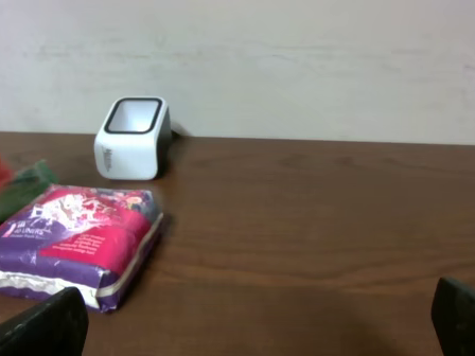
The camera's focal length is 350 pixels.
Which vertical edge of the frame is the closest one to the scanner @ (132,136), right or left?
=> left
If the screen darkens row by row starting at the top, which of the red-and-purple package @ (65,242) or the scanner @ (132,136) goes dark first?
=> the scanner
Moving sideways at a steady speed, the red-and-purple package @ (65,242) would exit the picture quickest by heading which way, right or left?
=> left
